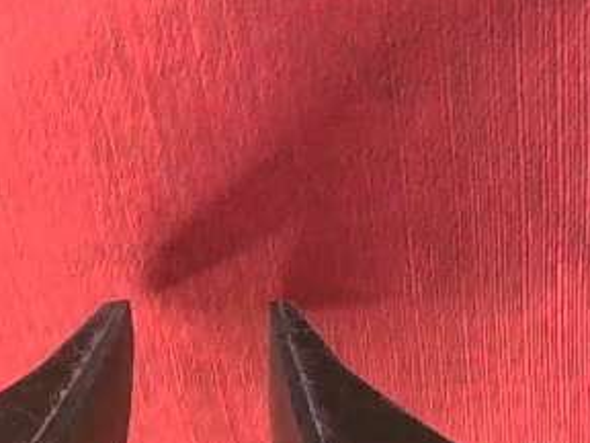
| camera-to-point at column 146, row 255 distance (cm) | 15.3 |
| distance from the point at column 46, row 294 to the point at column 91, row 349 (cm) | 5.3 |
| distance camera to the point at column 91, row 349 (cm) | 11.5 |
